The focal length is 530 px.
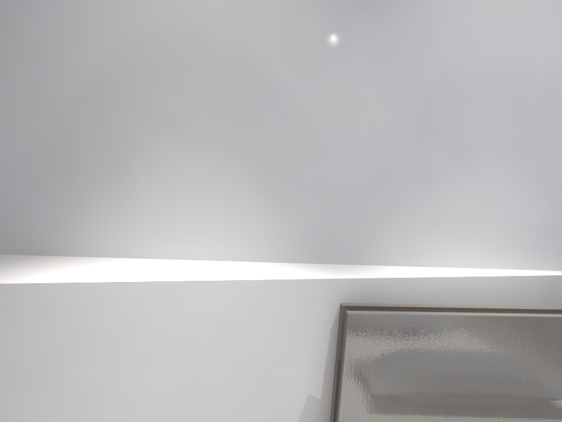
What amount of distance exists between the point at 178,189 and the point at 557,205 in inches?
49.9

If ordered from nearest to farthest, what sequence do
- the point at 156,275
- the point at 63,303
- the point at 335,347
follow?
the point at 63,303
the point at 156,275
the point at 335,347

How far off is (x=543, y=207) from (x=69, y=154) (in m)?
1.53

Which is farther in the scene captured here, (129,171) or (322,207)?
(322,207)

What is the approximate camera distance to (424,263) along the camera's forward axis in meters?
1.79

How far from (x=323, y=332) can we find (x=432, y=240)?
0.48m

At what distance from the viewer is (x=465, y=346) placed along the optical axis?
5.32 ft

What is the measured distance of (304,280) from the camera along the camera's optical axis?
1574 millimetres

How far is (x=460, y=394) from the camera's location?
1645mm

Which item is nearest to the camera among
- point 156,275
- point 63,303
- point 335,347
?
point 63,303

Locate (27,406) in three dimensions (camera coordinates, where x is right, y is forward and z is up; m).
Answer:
(-0.69, 1.44, -0.53)

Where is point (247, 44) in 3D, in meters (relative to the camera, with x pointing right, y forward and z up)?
(-0.10, 1.55, 0.49)

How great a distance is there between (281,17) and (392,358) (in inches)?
41.6

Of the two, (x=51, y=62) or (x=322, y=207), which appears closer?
(x=51, y=62)

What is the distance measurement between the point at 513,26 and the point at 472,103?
0.26 m

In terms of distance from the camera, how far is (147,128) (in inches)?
61.4

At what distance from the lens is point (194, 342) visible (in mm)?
1524

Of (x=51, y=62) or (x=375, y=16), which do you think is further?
(x=375, y=16)

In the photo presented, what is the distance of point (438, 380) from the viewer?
1626 mm

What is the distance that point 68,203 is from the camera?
5.15 ft

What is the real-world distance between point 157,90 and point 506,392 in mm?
1404

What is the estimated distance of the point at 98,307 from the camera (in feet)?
4.69

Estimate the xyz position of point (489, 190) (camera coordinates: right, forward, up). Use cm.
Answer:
(69, 177, 7)
